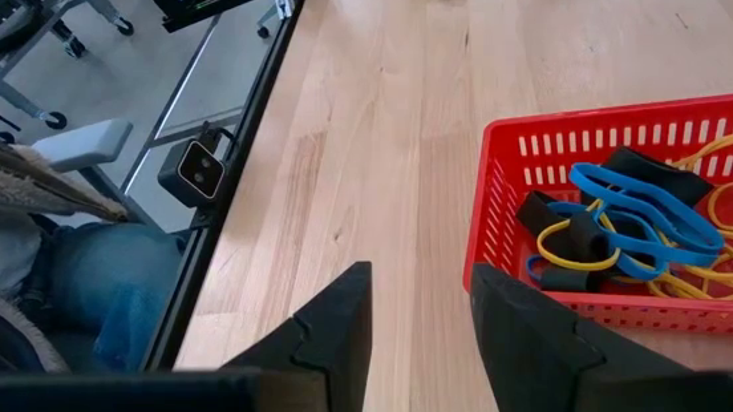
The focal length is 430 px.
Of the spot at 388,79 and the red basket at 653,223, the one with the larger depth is the spot at 388,79.
